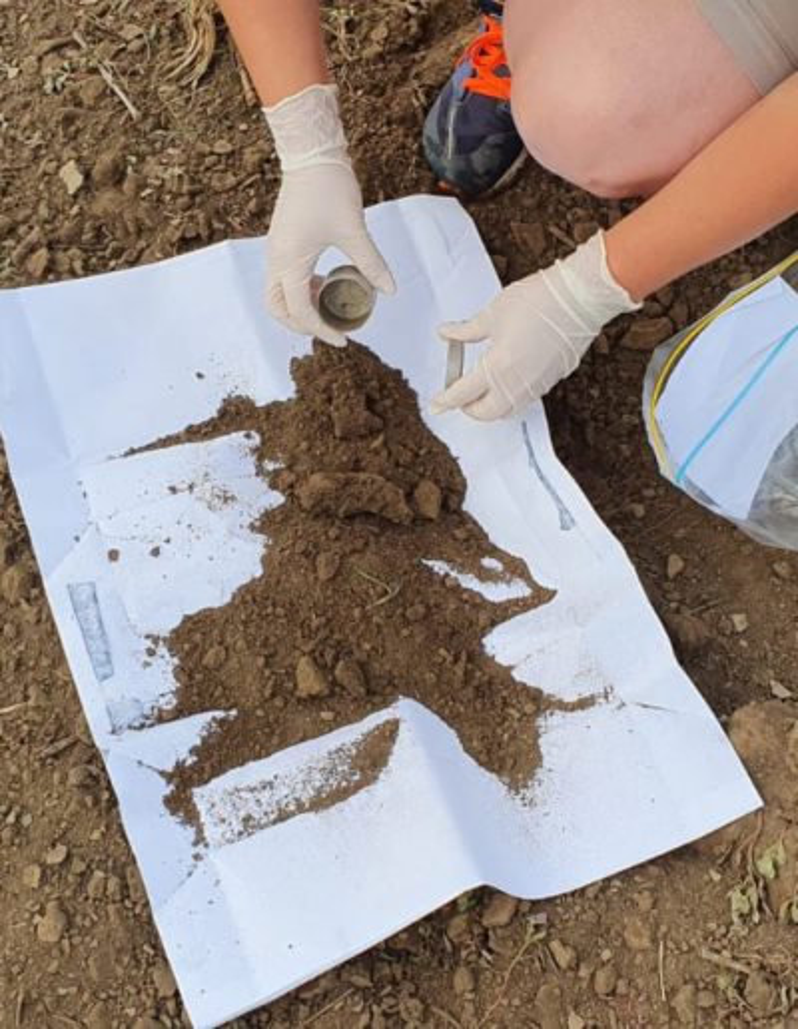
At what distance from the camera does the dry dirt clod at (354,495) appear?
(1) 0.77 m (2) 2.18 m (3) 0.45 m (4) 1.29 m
4

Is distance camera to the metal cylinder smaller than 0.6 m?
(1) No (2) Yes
1

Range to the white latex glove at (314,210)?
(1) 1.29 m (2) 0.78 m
1

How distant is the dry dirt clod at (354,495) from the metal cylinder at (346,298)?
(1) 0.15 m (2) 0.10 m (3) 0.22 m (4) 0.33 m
1

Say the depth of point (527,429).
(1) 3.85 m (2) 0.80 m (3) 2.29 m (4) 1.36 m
4

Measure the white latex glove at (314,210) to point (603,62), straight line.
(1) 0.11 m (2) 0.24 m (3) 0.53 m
2

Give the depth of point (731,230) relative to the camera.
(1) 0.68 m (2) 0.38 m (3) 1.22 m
3

